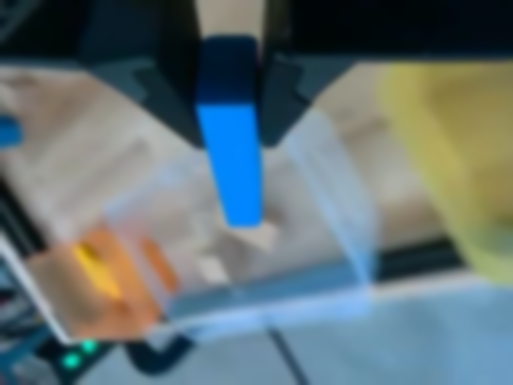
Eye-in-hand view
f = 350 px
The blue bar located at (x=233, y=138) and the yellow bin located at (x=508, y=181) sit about 20 cm from each other.
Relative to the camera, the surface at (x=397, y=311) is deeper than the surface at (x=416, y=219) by 101 cm.
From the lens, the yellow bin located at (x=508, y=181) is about 21 cm away.
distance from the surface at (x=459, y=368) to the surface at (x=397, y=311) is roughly 29 cm
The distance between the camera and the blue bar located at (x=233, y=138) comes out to 9 cm.
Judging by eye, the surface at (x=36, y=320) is 245 cm from the camera.
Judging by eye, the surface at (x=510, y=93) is 19 cm from the camera.
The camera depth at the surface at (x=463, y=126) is 21 cm.
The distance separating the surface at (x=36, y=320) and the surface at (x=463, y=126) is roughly 294 cm.
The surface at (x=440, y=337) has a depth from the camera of 121 cm.
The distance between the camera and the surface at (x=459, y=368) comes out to 122 cm.
